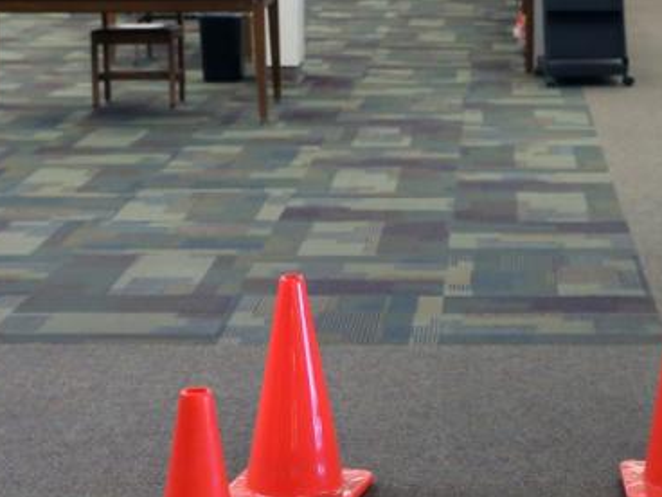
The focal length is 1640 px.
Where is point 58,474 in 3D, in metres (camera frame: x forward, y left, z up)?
(3.53, 0.56, -0.47)

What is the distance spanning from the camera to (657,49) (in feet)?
35.9

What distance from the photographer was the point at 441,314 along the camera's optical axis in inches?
183

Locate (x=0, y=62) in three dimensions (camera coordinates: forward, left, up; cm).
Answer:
(1073, 210, 120)

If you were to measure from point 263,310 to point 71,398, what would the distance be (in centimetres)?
88

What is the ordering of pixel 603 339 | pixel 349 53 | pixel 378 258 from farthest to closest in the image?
pixel 349 53 → pixel 378 258 → pixel 603 339

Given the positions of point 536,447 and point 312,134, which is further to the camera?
point 312,134

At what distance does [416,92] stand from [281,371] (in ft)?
19.5

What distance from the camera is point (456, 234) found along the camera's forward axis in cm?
565

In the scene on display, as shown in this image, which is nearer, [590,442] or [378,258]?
[590,442]

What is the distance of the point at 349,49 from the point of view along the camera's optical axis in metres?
11.2

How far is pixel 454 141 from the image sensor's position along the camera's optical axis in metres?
7.56

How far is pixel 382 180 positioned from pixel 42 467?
10.7 feet

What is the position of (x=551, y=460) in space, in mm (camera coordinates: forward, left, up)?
(3502, -471, -452)

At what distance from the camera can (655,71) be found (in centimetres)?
987

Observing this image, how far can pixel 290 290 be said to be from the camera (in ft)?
10.7

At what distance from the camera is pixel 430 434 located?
3674 mm

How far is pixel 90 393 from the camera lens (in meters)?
4.05

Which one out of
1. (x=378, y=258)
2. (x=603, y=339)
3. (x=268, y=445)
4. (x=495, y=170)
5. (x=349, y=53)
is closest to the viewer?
(x=268, y=445)

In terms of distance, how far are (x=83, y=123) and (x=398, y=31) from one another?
4562 mm

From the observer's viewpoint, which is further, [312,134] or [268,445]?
[312,134]

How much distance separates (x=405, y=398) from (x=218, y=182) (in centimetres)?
288

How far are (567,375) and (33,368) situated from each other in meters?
1.35
